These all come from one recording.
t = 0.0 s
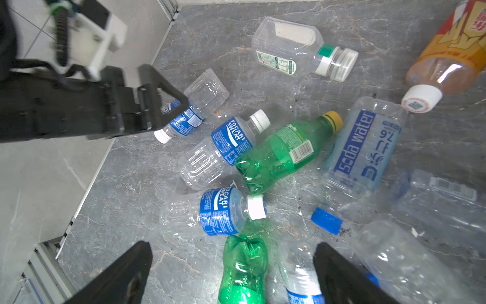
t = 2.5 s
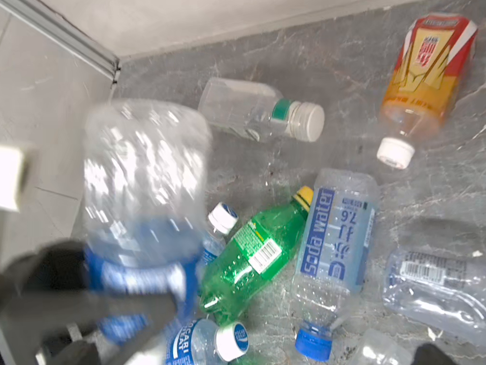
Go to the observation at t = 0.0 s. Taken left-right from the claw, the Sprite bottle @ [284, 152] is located 70 mm right.
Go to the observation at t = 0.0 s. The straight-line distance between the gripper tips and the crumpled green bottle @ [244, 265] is 144 mm.
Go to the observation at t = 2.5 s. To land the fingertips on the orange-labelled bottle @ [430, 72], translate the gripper 160 mm right, 32 mm up and 230 mm forward.
